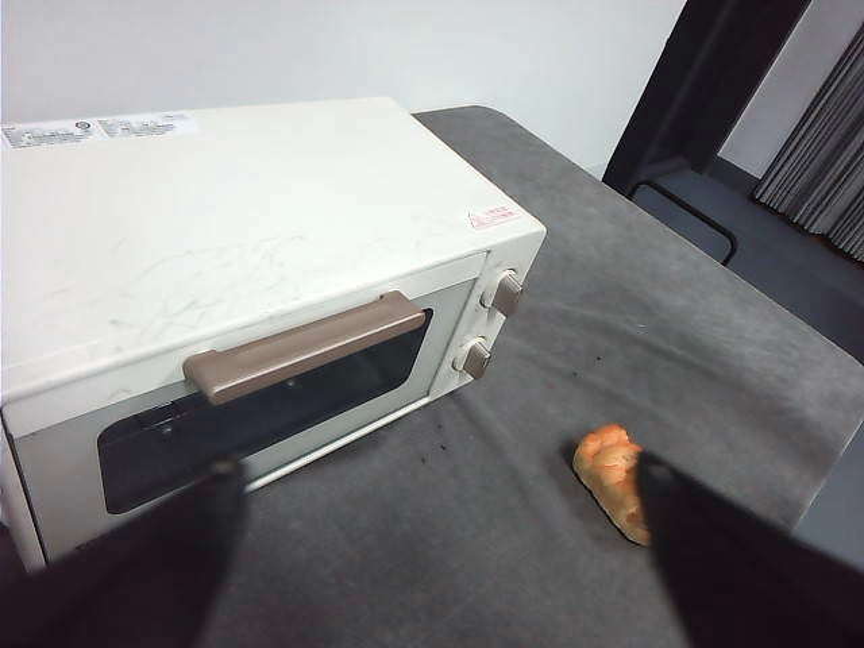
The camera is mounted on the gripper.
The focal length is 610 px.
The gap from the gripper tips to the handle is around 0.21 m.
